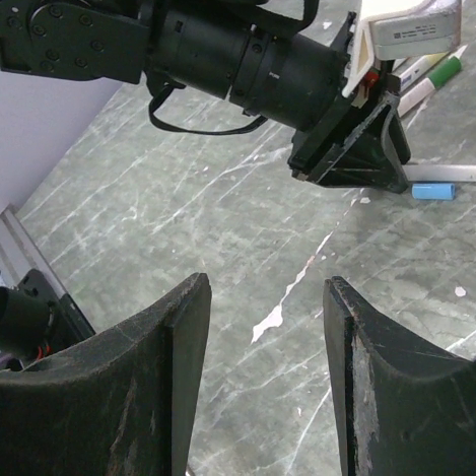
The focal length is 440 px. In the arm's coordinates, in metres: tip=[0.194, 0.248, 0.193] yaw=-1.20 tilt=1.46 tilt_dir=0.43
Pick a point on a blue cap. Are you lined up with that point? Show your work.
Blue cap: at (426, 191)
Spot straight below the gripper: (409, 396)
Gap right in the image ≈ 0.039 m
Gap up in the image ≈ 0.146 m
Image right, in the arm's axes = (cos(yaw), sin(yaw)) = (cos(-1.20), sin(-1.20)) = (0.362, -0.932)
Image up, in the arm's axes = (-sin(yaw), cos(yaw)) = (0.932, 0.362)
Move = gap right × image right + gap up × image up = 0.039 × (0.362, -0.932) + 0.146 × (0.932, 0.362) = (0.150, 0.017) m
Target = tip + move = (0.194, 0.248) + (0.150, 0.017) = (0.344, 0.265) m
Distance to move = √(0.150² + 0.017²) = 0.151 m
Lined up (within 0.02 m)? 0.151 ≥ 0.02, so no
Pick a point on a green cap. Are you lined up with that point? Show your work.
Green cap: at (448, 69)
Spot straight below the gripper: (409, 396)
Gap right in the image ≈ 0.079 m
Gap up in the image ≈ 0.266 m
Image right, in the arm's axes = (cos(yaw), sin(yaw)) = (cos(-1.20), sin(-1.20)) = (0.362, -0.932)
Image up, in the arm's axes = (-sin(yaw), cos(yaw)) = (0.932, 0.362)
Move = gap right × image right + gap up × image up = 0.079 × (0.362, -0.932) + 0.266 × (0.932, 0.362) = (0.277, 0.023) m
Target = tip + move = (0.194, 0.248) + (0.277, 0.023) = (0.471, 0.271) m
Distance to move = √(0.277² + 0.023²) = 0.278 m
Lined up (within 0.02 m)? 0.278 ≥ 0.02, so no
